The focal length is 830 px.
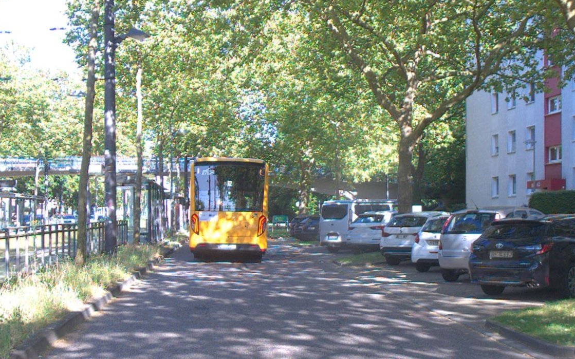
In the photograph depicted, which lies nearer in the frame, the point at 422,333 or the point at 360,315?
the point at 422,333

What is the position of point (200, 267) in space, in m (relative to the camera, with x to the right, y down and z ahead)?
(-2.43, 2.35, 23.04)

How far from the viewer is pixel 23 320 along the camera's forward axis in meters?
9.06

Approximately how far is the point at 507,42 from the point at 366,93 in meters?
5.75

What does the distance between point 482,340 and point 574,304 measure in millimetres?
2570

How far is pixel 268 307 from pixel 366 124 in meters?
32.0

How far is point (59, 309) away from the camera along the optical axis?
10917 mm

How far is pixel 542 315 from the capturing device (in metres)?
11.3

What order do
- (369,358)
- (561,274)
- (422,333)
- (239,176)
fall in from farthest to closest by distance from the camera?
(239,176)
(561,274)
(422,333)
(369,358)

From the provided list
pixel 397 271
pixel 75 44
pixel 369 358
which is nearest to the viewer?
pixel 369 358

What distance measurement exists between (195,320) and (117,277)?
5195 millimetres

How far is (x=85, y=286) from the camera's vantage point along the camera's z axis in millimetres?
13550

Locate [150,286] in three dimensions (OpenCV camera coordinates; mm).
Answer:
(-2810, 2099, 16878)

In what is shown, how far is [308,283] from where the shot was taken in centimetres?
1833

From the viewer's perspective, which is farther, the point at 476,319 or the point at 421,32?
the point at 421,32

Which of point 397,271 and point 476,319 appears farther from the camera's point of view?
point 397,271

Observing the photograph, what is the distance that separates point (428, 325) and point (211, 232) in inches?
597

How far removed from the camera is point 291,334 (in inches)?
414

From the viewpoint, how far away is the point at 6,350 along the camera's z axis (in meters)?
7.82

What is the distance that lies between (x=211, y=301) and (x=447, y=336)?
4987 millimetres

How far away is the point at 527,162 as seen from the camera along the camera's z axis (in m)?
53.3

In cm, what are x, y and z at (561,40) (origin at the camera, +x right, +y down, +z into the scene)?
(868, -419, 2717)

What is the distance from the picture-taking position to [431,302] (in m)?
14.3
